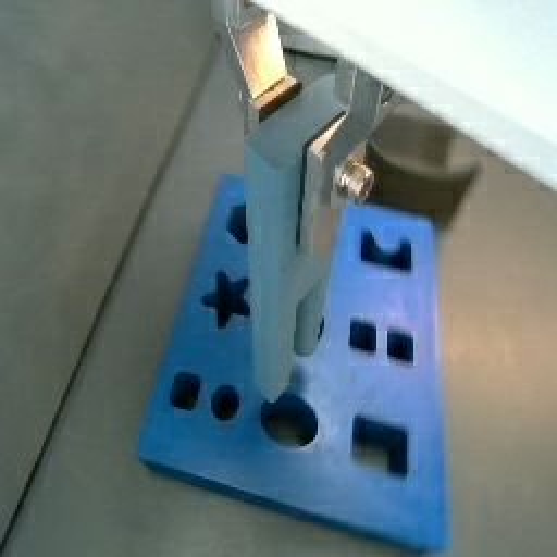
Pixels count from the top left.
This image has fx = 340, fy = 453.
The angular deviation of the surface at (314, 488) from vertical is 90°.
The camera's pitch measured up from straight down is 34°.
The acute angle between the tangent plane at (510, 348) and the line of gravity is 90°.
